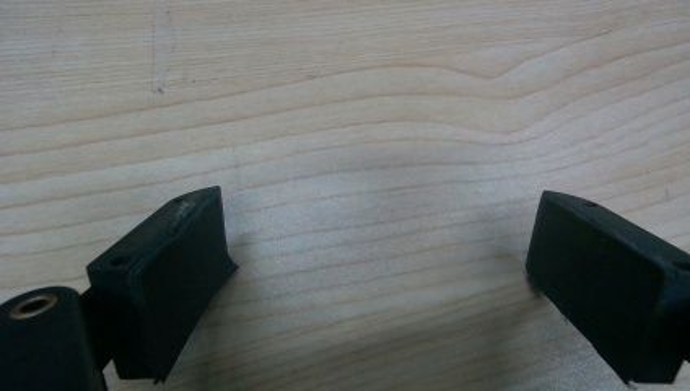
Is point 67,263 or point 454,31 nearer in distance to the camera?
point 67,263

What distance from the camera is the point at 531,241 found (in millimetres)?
92

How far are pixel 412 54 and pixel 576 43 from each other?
0.218 feet

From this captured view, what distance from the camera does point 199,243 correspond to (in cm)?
7.6

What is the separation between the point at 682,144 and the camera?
0.387 ft

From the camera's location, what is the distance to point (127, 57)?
13.4 cm

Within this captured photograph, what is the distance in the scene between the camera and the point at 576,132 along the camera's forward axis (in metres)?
0.12

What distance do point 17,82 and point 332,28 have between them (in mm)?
118

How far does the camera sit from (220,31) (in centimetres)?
14.1

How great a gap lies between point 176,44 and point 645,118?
0.572 feet

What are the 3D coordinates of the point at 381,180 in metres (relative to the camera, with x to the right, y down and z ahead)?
(0.011, -0.005, 0.111)

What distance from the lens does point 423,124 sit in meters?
0.12

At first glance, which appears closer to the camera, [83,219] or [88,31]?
[83,219]

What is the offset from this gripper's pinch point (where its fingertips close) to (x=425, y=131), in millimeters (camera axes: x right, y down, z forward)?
(18, -29, 6)

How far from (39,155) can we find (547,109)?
172 millimetres

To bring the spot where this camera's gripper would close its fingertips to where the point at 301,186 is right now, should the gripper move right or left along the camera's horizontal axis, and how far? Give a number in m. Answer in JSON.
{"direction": "left", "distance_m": 0.023}

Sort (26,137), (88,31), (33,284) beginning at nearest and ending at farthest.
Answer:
(33,284) < (26,137) < (88,31)

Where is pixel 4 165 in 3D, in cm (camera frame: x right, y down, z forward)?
(-10.9, -1.0, 11.3)

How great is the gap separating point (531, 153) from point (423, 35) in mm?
63

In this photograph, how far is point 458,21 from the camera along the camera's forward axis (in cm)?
14.4

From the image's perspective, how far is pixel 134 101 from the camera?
0.408 ft

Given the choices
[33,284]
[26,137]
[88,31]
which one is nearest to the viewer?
[33,284]

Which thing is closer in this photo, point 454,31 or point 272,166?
point 272,166

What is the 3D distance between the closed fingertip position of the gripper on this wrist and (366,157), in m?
0.02

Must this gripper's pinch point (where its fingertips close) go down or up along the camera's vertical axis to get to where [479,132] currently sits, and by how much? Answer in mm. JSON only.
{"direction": "up", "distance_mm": 29}

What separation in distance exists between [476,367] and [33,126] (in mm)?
157

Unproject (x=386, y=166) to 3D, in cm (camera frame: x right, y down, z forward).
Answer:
(1.3, -0.9, 11.3)
